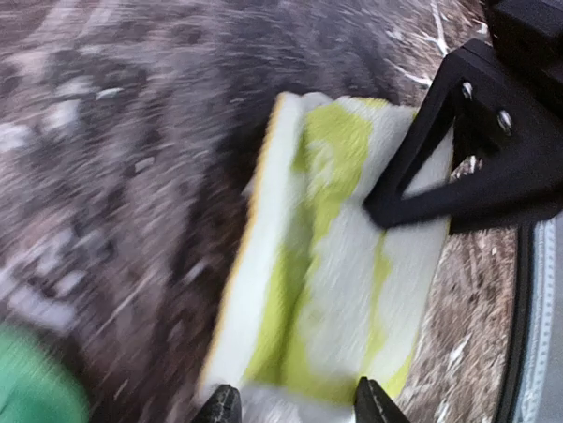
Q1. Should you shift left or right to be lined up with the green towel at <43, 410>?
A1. left

